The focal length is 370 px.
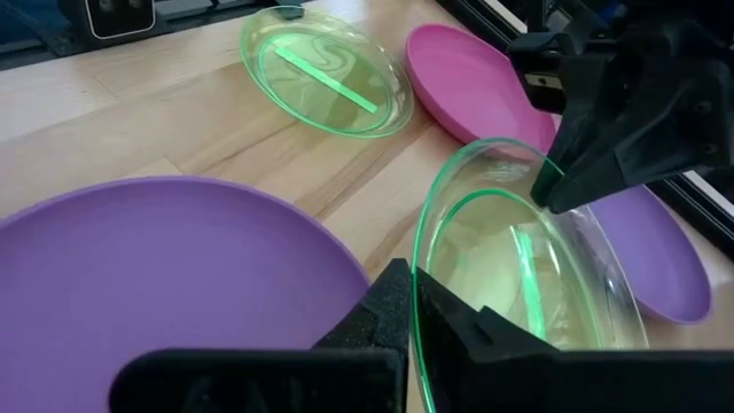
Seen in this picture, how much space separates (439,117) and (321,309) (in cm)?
21.6

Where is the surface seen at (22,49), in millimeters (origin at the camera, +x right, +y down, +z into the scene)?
(-203, -94, 218)

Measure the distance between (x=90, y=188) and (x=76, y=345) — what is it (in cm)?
6.8

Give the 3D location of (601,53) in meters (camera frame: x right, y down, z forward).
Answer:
(0.121, -0.081, 0.192)

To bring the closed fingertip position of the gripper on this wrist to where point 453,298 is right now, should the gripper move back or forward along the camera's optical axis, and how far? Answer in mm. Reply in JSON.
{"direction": "back", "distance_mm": 30}

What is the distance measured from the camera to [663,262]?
38.7cm

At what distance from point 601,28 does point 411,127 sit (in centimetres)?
16.4

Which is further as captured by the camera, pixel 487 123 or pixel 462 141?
pixel 487 123

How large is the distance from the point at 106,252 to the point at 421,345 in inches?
6.26

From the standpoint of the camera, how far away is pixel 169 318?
0.176 m

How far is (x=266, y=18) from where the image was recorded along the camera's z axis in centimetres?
33.4

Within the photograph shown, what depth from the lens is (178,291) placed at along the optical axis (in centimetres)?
18.4

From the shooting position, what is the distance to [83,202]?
0.539ft

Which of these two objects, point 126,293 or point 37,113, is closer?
point 126,293

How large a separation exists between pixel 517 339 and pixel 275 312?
160mm

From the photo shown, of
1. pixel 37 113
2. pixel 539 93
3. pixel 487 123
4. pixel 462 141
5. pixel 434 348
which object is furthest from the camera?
pixel 487 123

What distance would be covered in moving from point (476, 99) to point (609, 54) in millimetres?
223

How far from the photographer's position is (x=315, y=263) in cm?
21.2

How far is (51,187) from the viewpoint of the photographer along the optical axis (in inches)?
7.32

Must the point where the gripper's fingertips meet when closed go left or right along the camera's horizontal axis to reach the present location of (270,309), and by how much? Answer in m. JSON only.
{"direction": "left", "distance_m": 0.063}

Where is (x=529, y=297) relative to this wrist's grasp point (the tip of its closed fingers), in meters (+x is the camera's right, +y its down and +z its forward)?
(0.057, 0.019, 0.047)

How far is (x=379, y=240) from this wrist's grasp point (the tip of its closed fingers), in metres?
0.146

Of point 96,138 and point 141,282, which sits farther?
point 96,138

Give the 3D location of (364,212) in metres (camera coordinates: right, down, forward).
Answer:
(-0.003, 0.003, 0.262)

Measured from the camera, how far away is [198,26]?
0.291m

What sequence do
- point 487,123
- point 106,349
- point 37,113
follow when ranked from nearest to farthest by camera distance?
point 106,349 < point 37,113 < point 487,123

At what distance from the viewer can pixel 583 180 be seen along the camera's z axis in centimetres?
16.9
